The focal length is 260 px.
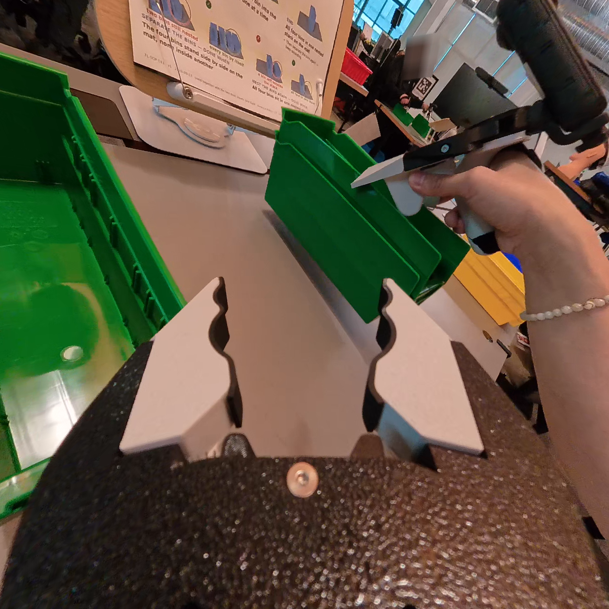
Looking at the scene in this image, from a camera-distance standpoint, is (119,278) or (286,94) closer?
(119,278)

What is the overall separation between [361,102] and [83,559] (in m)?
4.156

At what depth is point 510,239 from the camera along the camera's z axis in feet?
0.755

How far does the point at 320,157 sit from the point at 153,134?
0.902ft

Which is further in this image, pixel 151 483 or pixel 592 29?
pixel 592 29

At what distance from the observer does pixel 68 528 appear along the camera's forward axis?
0.047 m

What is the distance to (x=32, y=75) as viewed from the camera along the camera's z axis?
20.3cm

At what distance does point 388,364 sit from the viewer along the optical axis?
0.081 meters

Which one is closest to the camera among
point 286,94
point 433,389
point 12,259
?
point 433,389

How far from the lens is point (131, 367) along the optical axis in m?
0.079

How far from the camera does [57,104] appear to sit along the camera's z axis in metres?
0.222

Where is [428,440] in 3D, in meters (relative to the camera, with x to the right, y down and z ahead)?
(0.030, 0.032, 0.061)

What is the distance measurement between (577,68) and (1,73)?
421 mm

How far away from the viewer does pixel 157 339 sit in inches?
3.51

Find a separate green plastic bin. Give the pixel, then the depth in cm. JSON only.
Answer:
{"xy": [49, 230], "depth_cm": 23.6}

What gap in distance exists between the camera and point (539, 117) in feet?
0.644

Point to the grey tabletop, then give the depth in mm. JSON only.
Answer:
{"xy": [211, 211], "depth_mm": 368}

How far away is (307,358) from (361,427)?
0.100 meters

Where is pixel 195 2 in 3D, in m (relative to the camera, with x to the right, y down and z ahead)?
(-0.119, -0.331, 0.279)
